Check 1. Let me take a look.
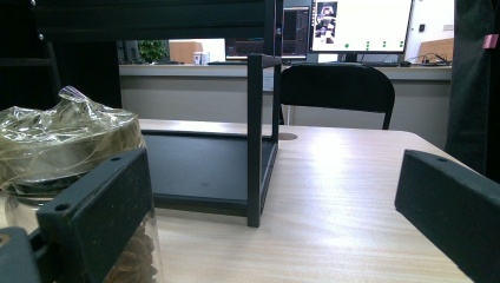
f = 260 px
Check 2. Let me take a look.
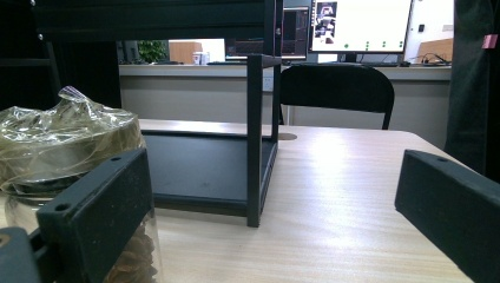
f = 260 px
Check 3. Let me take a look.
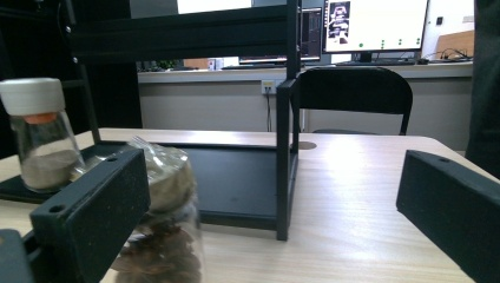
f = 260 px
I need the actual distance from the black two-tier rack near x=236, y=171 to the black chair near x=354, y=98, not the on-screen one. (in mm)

837 millimeters.

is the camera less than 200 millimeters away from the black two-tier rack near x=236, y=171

No.

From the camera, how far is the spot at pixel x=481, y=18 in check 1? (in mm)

1142 millimeters.

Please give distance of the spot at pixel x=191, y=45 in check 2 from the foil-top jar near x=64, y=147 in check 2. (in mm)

5144 millimeters.

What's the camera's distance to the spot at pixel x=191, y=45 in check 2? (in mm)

4800 millimeters.

